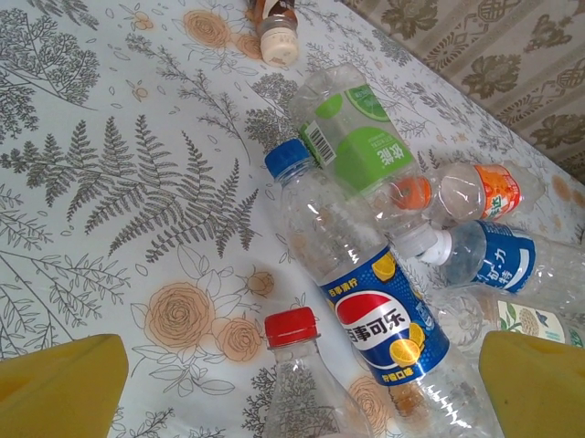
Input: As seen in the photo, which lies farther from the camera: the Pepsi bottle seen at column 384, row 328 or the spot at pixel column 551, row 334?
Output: the spot at pixel column 551, row 334
